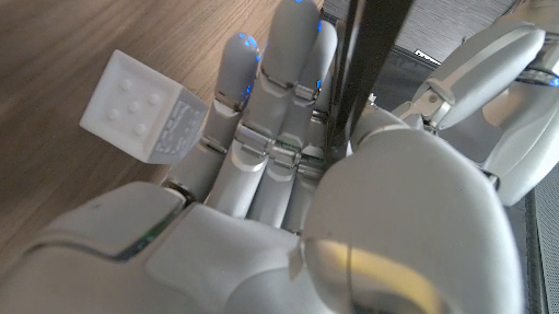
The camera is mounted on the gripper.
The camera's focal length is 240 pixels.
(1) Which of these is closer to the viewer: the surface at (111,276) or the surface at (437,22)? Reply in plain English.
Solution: The surface at (111,276), I think.
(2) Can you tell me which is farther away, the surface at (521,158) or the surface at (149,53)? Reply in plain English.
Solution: The surface at (149,53) is further away.
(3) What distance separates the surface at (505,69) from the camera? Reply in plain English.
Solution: Estimated at 122 millimeters.
